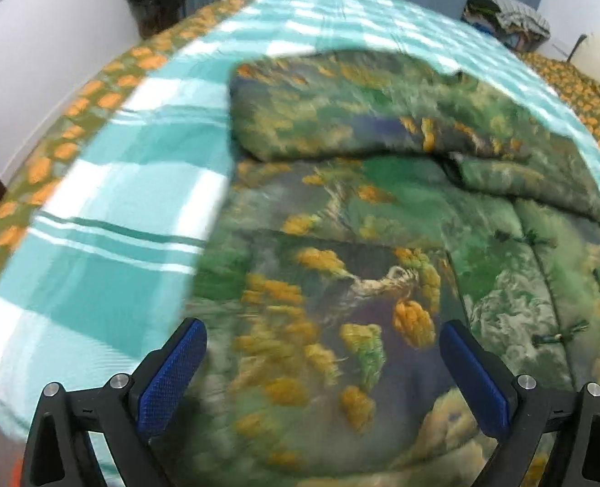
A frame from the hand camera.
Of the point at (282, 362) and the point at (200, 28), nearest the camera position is the point at (282, 362).
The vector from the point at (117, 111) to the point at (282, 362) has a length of 363mm.
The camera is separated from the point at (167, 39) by 419mm.
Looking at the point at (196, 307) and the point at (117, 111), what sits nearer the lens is the point at (196, 307).
